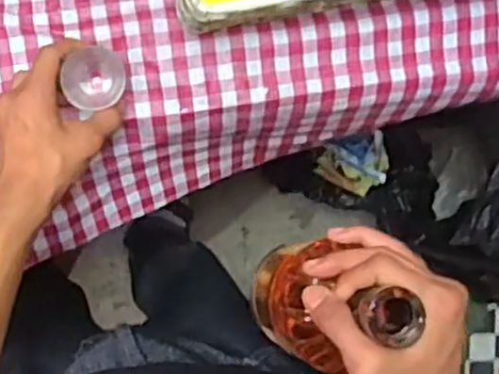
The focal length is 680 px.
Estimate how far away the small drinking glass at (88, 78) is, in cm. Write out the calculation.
Edges: (85, 45), (85, 119)
Physical size ≈ 5.9 cm
Size in the image = 119 - 45 = 74 px
Depth = focal length · physical size / size in the image = 680 · 5.9 / 74 = 54.2 cm
